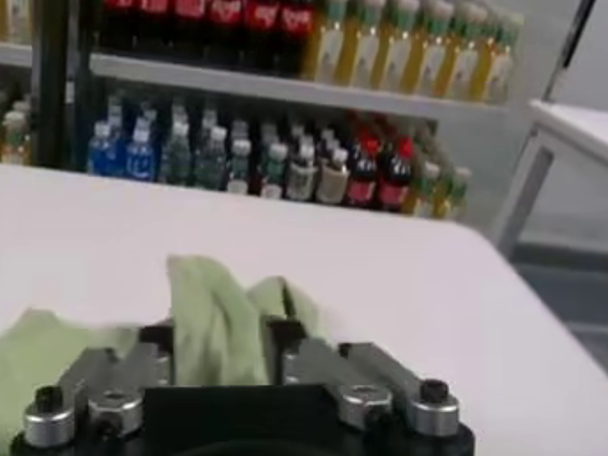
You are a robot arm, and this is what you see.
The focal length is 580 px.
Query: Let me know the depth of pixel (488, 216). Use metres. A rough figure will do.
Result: around 1.42 metres
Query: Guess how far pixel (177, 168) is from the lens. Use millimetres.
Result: around 1225 millimetres
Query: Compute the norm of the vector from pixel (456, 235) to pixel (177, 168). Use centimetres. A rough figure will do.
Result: around 81 centimetres
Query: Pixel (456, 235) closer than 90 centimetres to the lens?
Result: yes
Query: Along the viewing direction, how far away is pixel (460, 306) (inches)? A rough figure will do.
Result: around 17 inches
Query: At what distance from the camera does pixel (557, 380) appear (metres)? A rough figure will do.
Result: around 0.38 metres
